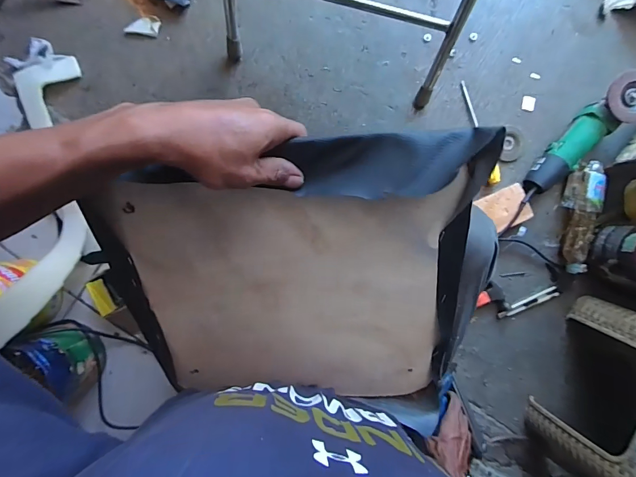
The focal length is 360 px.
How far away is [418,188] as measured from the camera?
0.302 meters

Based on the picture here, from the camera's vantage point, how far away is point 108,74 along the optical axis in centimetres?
74.7

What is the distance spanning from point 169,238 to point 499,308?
2.243ft

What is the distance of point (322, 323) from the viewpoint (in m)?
0.428

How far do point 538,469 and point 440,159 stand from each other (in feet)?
2.801

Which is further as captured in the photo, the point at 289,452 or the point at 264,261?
the point at 264,261

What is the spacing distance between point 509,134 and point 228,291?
0.668m

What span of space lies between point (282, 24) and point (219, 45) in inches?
5.48

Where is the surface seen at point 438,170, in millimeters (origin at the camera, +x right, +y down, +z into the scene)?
(101, -58, 299)

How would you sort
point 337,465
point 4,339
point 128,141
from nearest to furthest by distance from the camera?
point 128,141 → point 337,465 → point 4,339

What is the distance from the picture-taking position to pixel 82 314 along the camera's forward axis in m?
0.741

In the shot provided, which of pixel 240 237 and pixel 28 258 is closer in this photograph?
pixel 240 237

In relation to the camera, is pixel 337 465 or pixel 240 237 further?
pixel 240 237

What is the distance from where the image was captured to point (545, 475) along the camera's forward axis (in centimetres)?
78.9

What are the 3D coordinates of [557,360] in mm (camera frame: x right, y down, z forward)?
(531, 271, 783)

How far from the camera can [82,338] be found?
2.276 ft

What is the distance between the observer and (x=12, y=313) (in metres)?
0.580

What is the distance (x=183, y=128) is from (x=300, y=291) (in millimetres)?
220

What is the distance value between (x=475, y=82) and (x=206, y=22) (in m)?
0.573

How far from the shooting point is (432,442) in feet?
2.138

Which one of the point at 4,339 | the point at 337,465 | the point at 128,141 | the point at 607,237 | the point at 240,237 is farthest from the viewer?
the point at 607,237

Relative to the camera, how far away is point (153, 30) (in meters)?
0.739

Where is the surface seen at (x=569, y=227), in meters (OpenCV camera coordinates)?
(0.525, -0.023, 0.738)
